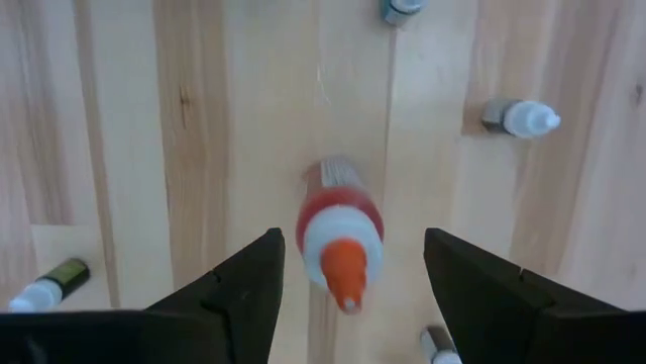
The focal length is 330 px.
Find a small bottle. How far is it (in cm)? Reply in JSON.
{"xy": [41, 296], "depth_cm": 18.2}
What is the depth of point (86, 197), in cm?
20.0
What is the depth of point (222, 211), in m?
0.204
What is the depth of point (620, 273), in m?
0.216
